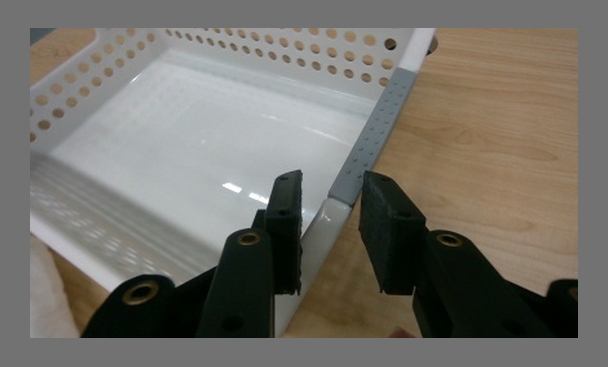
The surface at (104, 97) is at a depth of 281 mm.
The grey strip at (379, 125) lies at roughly 130 mm from the camera.
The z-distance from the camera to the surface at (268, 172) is 215 mm.
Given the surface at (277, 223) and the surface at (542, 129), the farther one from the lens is the surface at (542, 129).
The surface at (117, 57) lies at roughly 280 mm from the camera.
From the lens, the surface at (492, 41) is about 258 mm away.
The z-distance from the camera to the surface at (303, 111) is 242 mm.
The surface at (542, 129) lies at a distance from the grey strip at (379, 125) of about 159 mm.
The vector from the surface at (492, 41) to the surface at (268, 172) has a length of 240 mm.
